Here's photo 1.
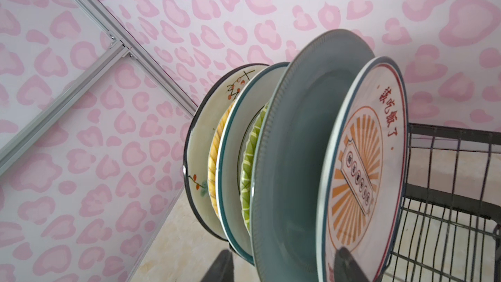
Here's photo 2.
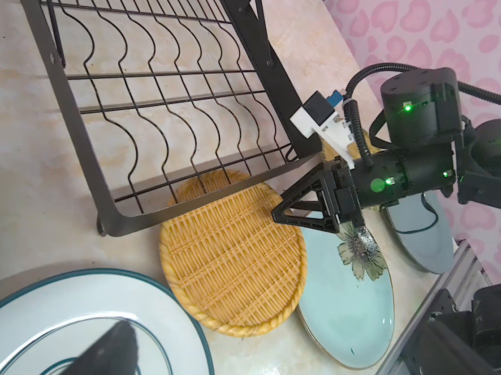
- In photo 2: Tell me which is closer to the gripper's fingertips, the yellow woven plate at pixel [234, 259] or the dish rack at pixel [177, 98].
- The yellow woven plate
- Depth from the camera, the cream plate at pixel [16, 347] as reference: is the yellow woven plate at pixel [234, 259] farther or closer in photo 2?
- Farther
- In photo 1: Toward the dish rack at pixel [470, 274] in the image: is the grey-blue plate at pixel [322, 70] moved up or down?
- Down
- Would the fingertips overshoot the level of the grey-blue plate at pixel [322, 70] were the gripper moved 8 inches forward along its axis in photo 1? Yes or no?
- Yes
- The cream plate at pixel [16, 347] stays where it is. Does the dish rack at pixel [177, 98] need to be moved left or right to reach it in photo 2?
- Left
